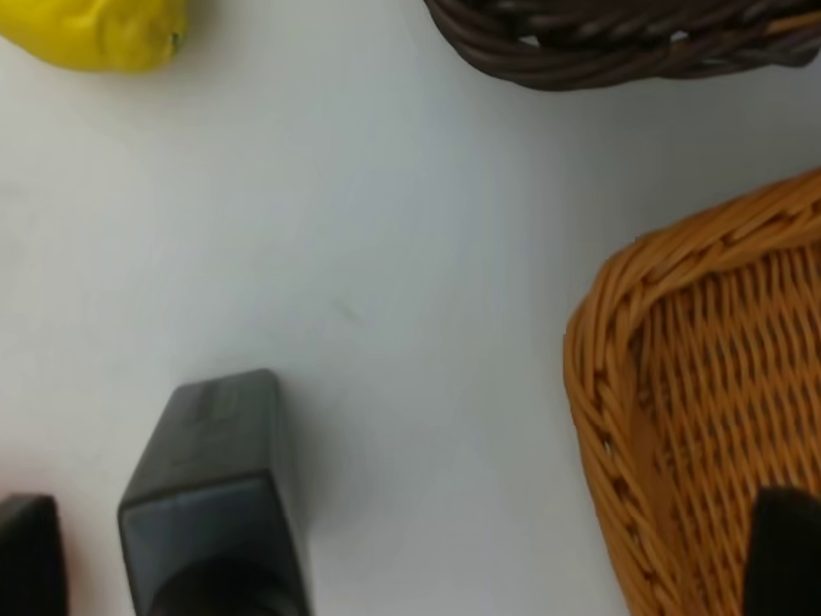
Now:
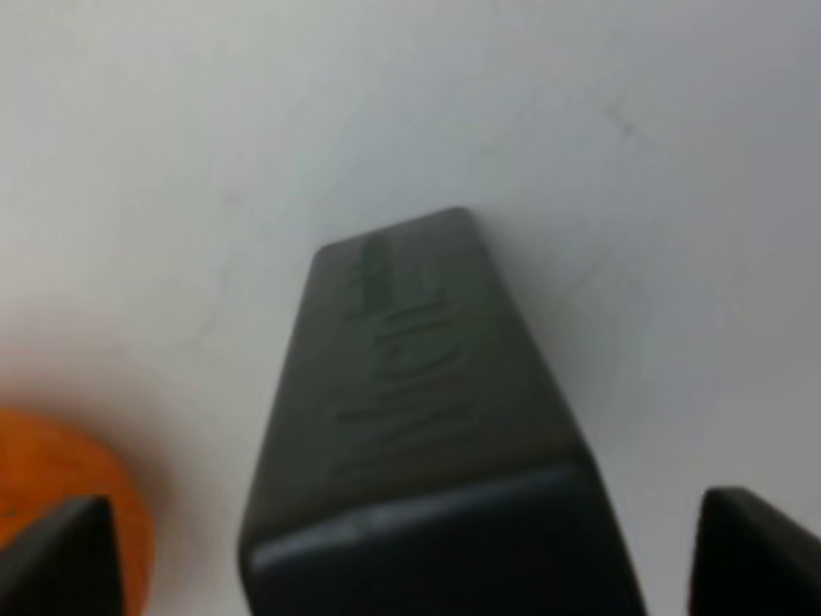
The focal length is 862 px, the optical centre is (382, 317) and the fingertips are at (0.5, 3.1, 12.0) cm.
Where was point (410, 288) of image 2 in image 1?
[222, 410]
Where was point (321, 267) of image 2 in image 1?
[174, 400]
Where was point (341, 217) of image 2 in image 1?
[189, 371]
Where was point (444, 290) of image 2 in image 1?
[240, 410]
